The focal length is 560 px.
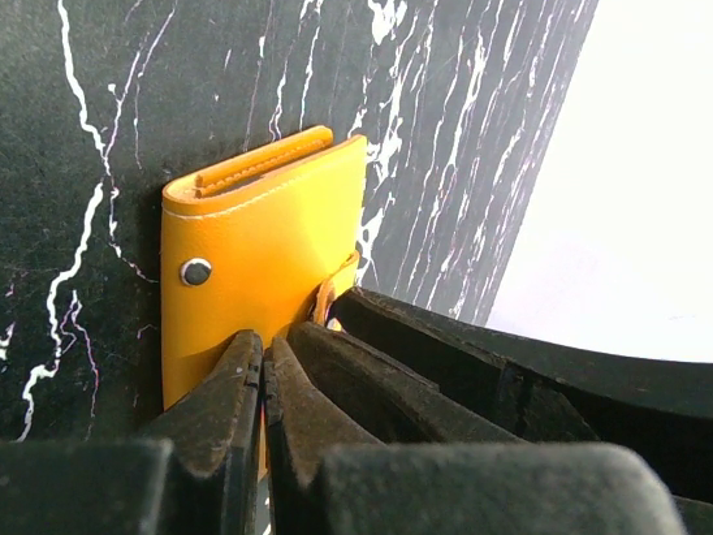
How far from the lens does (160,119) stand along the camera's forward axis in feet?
0.339

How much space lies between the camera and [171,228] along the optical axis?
0.110 meters

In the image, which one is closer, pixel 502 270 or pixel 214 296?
pixel 214 296

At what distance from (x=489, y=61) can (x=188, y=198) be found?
246 millimetres

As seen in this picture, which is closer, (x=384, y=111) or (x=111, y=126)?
(x=111, y=126)

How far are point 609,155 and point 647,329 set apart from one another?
0.662ft

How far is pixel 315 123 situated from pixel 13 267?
9.7 centimetres

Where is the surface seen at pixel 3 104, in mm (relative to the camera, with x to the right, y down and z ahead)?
(-50, -23, 74)

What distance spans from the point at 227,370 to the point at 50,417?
0.036m

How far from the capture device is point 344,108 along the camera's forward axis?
174mm

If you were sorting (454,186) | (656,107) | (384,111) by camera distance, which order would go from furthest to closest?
(656,107) > (454,186) > (384,111)

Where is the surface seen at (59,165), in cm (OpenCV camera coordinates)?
(-4.8, -1.7, 8.6)

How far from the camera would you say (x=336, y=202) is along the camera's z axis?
0.159m

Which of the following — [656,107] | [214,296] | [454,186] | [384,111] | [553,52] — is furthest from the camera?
[656,107]

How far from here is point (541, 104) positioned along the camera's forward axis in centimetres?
52.1

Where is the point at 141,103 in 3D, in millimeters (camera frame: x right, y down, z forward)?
(-39, -30, 98)

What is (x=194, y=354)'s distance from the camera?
0.126 metres

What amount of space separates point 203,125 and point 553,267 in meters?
0.657

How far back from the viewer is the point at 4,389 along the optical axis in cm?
8.9

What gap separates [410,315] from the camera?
0.524 feet

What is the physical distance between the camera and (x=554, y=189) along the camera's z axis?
0.702 m

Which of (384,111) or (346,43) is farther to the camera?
(384,111)

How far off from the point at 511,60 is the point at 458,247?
123 mm
